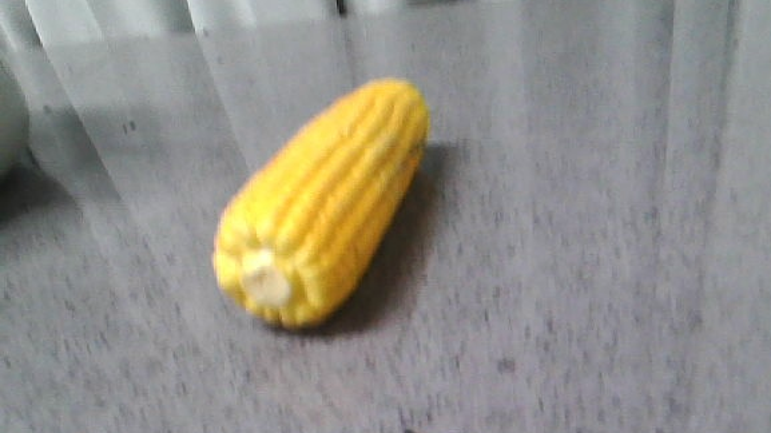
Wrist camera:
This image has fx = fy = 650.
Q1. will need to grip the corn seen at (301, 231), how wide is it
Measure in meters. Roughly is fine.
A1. ~0.05 m

